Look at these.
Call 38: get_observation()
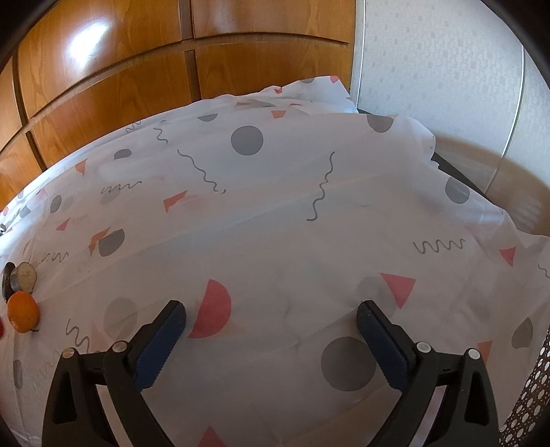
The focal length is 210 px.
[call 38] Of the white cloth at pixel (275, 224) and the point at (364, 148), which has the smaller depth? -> The white cloth at pixel (275, 224).
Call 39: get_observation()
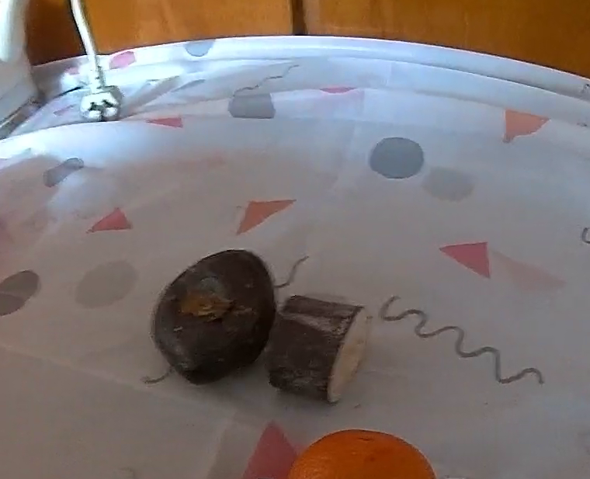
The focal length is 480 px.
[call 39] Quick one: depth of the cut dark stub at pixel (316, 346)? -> 5.5 inches.
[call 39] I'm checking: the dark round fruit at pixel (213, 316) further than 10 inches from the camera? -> No.
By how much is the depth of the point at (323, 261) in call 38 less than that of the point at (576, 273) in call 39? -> 2.3 inches.
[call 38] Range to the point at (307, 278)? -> 4.9 inches.
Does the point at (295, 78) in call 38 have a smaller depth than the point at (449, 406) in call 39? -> No.
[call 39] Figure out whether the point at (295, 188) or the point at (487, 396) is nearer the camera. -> The point at (487, 396).
